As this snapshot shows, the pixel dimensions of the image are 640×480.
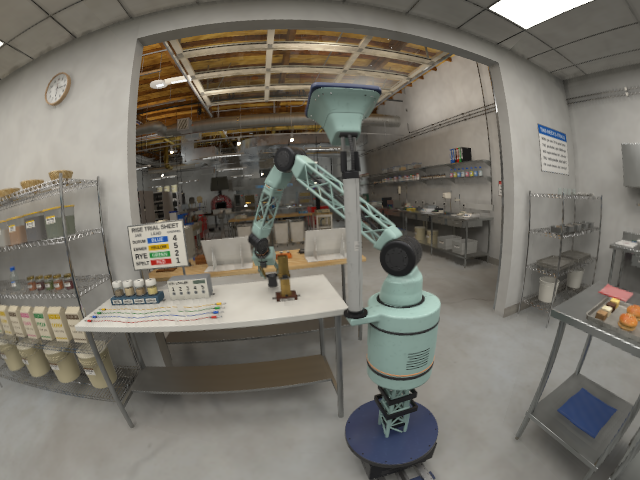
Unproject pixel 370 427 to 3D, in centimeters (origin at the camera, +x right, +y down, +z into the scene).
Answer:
(26.2, 97.4, 115.5)

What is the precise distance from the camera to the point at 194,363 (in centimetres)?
215.1

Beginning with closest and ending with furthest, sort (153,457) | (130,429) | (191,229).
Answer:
(153,457) → (130,429) → (191,229)

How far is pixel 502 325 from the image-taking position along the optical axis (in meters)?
2.360

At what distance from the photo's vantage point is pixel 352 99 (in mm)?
797

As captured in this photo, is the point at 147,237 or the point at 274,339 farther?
the point at 274,339

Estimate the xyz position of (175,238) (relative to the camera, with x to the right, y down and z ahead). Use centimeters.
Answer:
(-96.0, -1.0, 162.4)

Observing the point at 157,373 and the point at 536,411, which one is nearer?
the point at 536,411

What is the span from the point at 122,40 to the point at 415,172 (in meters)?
7.093

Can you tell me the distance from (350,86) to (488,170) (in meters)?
4.827

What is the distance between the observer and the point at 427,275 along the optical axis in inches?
168.23

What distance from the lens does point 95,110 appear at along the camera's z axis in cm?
140.4

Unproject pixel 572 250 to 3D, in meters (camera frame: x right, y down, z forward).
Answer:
(3.465, 0.144, 2.565)

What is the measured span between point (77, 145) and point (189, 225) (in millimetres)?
5420

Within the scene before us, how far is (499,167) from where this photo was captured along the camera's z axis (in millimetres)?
4060

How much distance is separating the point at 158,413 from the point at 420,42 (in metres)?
3.795

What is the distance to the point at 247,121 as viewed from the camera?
6.502m

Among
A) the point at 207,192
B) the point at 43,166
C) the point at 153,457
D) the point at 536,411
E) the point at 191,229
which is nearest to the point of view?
the point at 536,411

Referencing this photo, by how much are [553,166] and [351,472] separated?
146.18 inches

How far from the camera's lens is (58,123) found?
132.3 centimetres

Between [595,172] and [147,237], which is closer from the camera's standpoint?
[147,237]

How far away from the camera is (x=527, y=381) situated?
4.805ft

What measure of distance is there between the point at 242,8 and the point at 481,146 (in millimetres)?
4755
